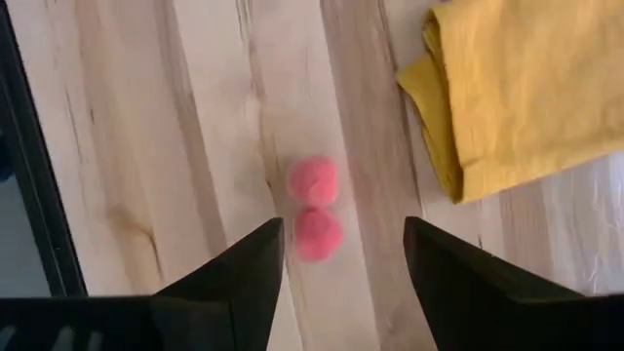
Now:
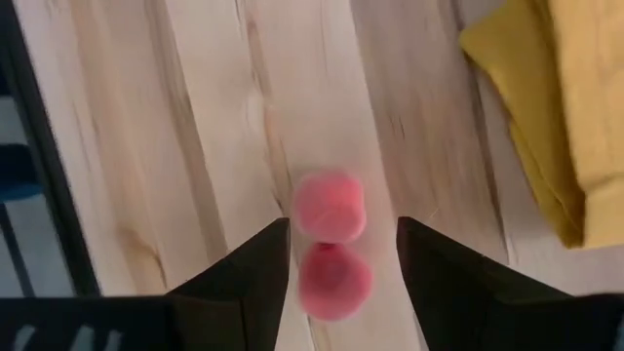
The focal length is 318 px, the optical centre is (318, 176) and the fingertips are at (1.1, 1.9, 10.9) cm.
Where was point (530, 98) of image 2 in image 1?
[435, 115]
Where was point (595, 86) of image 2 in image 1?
[466, 110]
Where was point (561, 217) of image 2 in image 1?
[450, 186]
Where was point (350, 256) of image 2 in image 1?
[327, 216]
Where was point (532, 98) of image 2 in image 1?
[436, 115]
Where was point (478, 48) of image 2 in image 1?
[407, 83]
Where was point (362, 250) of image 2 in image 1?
[334, 212]
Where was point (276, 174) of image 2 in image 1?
[267, 162]
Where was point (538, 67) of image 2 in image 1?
[439, 97]
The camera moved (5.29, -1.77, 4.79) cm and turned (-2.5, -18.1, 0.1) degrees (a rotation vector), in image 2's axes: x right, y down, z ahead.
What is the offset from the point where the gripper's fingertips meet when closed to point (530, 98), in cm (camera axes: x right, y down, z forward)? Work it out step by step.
Match in image 1: (435, 115)
Lens distortion: small
With the camera's turn undone = (435, 115) rotated by (2.5, 18.1, -0.1) degrees = (571, 86)
Disparity in x = 571 - 530 = 41 px
Pixels from centre = 571 - 318 = 253 px
Depth = (focal length * move right - pixels from centre * move ahead) / disparity = (318 * 5.29 - 253 * 4.79) / 41 = (1682.22 - 1211.87) / 41 = 470.35 / 41 = 11.5 cm
Right of the camera = (x - centre x) * depth / focal length = (530 - 318) * 11.5 / 318 = 7.7 cm
Down from the camera = (y - centre y) * depth / focal length = (98 - 176) * 11.5 / 318 = -2.8 cm
From the fingertips = (right, down, depth) - fingertips = (7.7, -2.8, 11.5) - (1.1, 1.9, 10.9) = (6.6, -4.7, 0.6) cm
Between the fingers? no
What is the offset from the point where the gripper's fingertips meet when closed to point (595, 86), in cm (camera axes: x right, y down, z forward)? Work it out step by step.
Match in image 1: (466, 110)
Lens distortion: small
With the camera's turn undone = (466, 110) rotated by (2.5, 18.1, -0.1) degrees = (618, 77)
Disparity in x = 618 - 595 = 23 px
Pixels from centre = 618 - 318 = 300 px
Depth = (focal length * move right - pixels from centre * move ahead) / disparity = (318 * 5.29 - 300 * 4.79) / 23 = (1682.22 - 1437) / 23 = 245.22 / 23 = 10.7 cm
Right of the camera ~ 9.5 cm
Down from the camera ~ -3.1 cm
From the fingertips = (right, down, depth) - fingertips = (9.5, -3.1, 10.7) - (1.1, 1.9, 10.9) = (8.4, -5.0, -0.2) cm
Between the fingers? no
